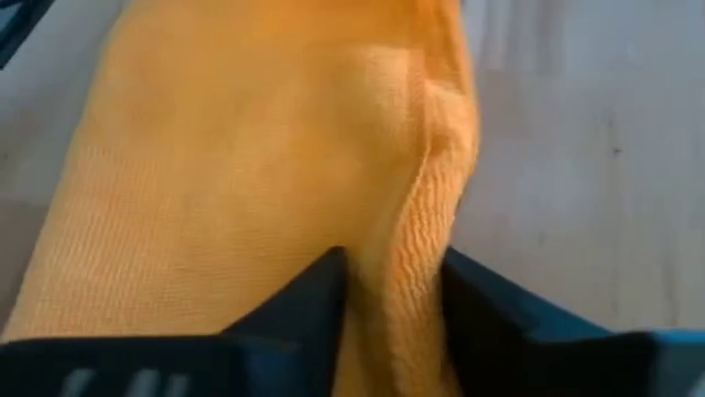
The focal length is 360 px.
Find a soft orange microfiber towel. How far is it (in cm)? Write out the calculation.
Location: (243, 167)
Opposite edges: (63, 174), (458, 202)
Apparent size = √((458 - 63)² + (202 - 174)²) = 396 px
Actual size ≈ 13.1 cm
Depth = focal length · actual size / apparent size = 360 · 13.1 / 396 = 11.9 cm
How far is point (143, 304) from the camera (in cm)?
10.6
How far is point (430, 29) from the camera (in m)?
0.128
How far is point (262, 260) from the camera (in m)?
0.109
